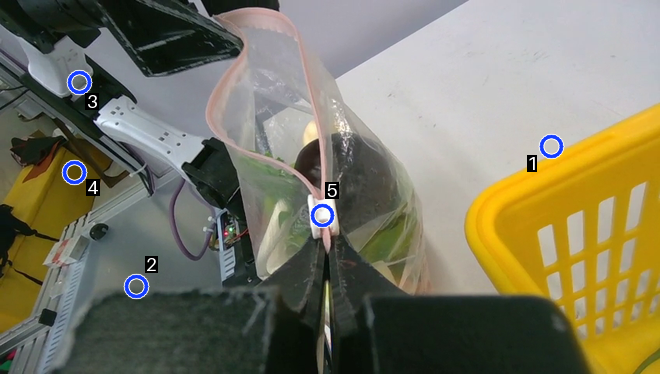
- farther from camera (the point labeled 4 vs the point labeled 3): The point labeled 4
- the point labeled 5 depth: 119 mm
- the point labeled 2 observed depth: 622 mm
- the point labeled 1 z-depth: 428 mm
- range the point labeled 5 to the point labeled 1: 431 mm
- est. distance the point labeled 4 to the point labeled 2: 2912 mm
